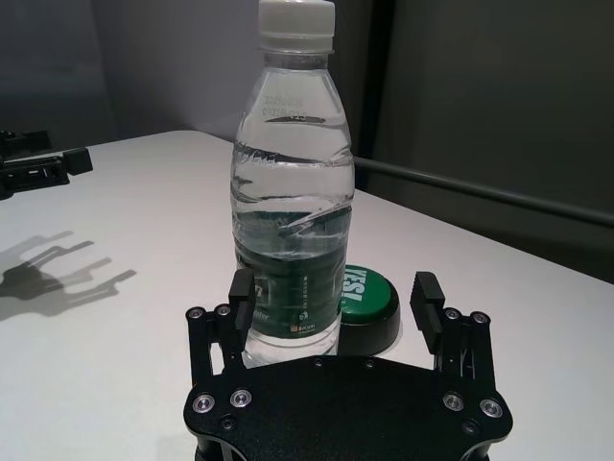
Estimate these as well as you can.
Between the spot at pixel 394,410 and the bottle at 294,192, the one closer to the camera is the spot at pixel 394,410.
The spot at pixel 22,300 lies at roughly 315 millimeters from the camera.
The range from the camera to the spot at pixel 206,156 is 676 millimeters.
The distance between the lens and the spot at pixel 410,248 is 441 millimeters.
